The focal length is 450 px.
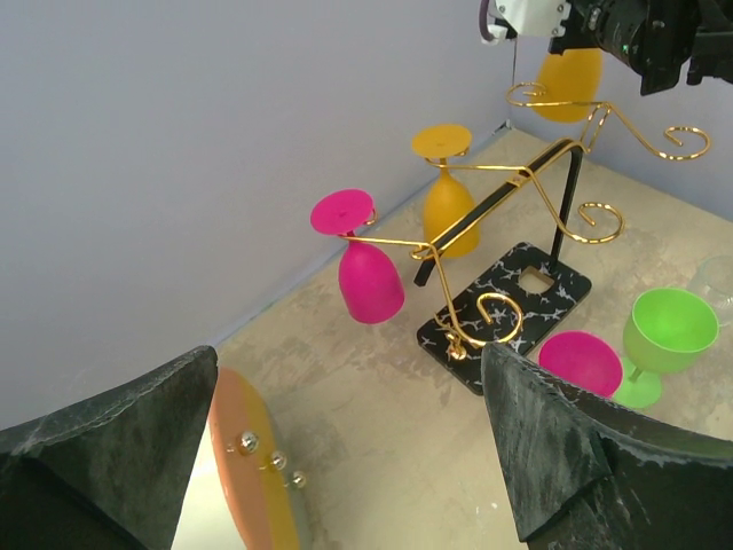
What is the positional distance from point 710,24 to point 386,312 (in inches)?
16.48

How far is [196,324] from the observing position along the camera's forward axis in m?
0.73

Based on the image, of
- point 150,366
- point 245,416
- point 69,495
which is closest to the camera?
point 69,495

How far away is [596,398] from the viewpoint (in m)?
0.10

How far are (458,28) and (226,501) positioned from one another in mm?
798

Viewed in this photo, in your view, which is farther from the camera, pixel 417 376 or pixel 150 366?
pixel 150 366

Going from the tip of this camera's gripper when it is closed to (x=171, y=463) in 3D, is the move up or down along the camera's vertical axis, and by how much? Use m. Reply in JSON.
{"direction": "down", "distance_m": 0.023}

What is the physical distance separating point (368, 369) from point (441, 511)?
22.4cm

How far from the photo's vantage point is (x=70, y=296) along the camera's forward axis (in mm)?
572

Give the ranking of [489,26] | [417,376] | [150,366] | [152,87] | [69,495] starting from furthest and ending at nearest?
[150,366] > [417,376] > [152,87] > [489,26] > [69,495]

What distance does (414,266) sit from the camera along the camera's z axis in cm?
80.0

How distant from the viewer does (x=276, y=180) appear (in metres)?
0.69

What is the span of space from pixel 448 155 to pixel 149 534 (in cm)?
49.8

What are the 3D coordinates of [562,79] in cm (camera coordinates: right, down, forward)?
(24.2, -25.3, 56.0)

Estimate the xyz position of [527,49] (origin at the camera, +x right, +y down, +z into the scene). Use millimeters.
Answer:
(315, -464, 895)

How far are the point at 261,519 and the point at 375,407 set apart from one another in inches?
10.68

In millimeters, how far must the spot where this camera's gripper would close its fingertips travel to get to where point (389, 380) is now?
541

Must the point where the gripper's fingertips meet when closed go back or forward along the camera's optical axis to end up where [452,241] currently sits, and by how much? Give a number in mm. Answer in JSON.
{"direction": "forward", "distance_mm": 309}

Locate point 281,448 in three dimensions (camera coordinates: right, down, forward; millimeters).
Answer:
(-119, 222, 580)

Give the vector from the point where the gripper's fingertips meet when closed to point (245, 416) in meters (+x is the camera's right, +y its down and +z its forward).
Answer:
(-0.128, 0.124, 0.331)

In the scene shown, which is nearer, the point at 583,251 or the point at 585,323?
the point at 585,323

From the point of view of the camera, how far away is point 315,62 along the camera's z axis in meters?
0.63

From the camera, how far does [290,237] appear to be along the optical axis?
0.77 m

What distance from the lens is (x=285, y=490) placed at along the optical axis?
19.68 inches

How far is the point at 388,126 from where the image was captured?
31.18 inches

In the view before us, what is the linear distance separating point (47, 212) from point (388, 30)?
1.758ft
